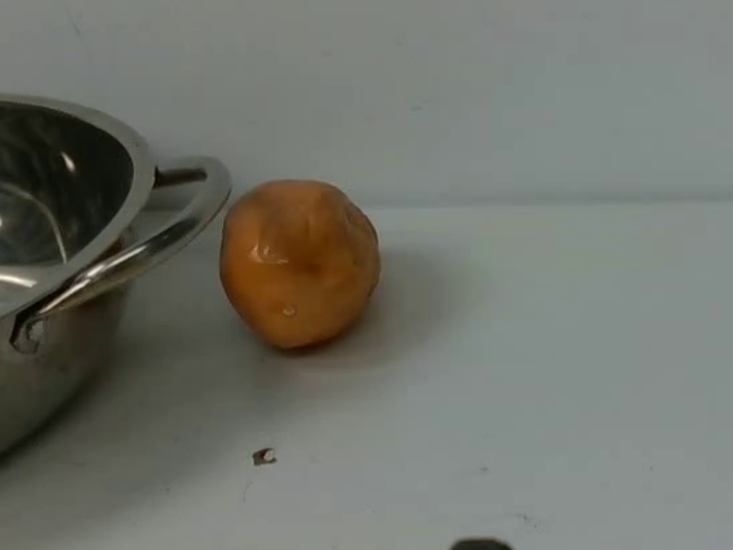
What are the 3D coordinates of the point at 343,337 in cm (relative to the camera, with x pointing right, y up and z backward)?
(-0.8, -2.3, -45.8)

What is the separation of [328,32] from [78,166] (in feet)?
0.416

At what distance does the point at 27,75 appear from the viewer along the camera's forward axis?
608 millimetres

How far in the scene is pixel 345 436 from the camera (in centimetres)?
40.1

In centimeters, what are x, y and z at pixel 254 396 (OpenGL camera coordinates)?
(-3.8, -4.2, -42.8)

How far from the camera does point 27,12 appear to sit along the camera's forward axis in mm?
594

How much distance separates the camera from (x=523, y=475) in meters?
0.374

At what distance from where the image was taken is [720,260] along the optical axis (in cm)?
49.4

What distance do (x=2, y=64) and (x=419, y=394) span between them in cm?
29.6

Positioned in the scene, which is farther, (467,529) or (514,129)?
(514,129)

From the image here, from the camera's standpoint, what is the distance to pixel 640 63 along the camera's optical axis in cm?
53.9

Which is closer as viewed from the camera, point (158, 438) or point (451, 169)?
point (158, 438)

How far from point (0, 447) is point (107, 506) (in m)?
0.040

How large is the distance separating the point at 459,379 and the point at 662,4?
0.206m

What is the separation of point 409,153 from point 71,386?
0.228 m

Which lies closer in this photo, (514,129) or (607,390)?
(607,390)

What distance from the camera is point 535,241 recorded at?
52.3 cm

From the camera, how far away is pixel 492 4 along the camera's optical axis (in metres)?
0.541

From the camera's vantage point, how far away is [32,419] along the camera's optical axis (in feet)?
1.315

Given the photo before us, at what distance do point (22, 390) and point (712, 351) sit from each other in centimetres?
23.1

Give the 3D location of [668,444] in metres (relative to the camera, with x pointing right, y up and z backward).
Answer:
(0.097, -0.055, -0.382)
